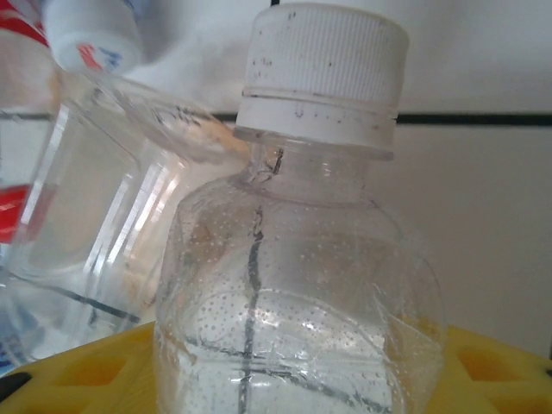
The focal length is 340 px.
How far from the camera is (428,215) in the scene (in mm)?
108

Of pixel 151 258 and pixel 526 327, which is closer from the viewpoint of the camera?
pixel 526 327

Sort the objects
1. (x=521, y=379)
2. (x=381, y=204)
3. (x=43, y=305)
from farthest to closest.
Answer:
(x=43, y=305), (x=381, y=204), (x=521, y=379)

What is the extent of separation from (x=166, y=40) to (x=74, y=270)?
5.23 inches

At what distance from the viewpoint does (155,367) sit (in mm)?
68

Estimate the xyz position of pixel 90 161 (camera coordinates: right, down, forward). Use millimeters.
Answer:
(-97, -25, 176)

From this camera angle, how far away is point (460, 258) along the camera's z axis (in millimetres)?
104

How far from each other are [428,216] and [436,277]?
1.9 cm

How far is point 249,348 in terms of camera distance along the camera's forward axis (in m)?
0.061

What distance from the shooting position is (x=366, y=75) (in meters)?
0.077

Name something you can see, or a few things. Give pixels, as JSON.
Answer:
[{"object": "clear bottle", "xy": [294, 259]}]

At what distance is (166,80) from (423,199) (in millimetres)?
119

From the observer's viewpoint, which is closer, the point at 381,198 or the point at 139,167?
the point at 381,198

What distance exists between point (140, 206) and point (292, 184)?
0.344 feet

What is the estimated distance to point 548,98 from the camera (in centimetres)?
9.2

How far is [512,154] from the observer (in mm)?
97

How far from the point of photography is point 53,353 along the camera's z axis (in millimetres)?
205

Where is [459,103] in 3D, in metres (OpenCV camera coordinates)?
(0.055, -0.032, 0.102)
